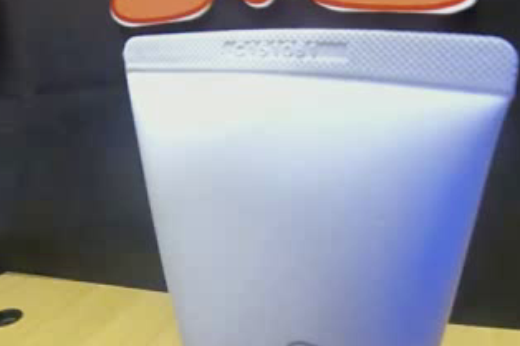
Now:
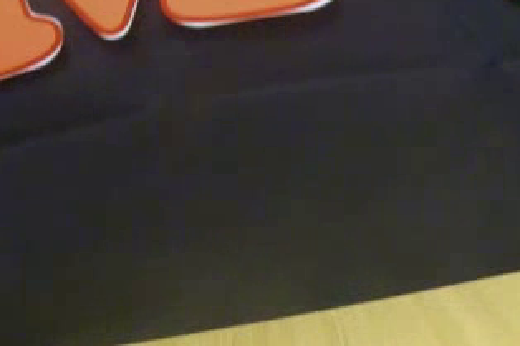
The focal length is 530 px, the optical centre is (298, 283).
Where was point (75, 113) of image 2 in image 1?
hidden
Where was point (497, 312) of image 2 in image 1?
out of view
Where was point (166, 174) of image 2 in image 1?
hidden
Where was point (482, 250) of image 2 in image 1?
out of view
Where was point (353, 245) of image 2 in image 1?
hidden
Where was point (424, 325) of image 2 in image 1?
out of view
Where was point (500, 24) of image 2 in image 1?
out of view
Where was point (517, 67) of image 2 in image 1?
out of view
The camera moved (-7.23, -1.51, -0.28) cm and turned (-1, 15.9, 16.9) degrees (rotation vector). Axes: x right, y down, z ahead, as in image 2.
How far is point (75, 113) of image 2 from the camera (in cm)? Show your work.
Same point in image 1: hidden, so can't triangulate
Depth: about 43.0 cm
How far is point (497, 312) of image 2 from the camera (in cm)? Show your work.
Same point in image 1: out of view, so can't triangulate
Depth: about 57.7 cm
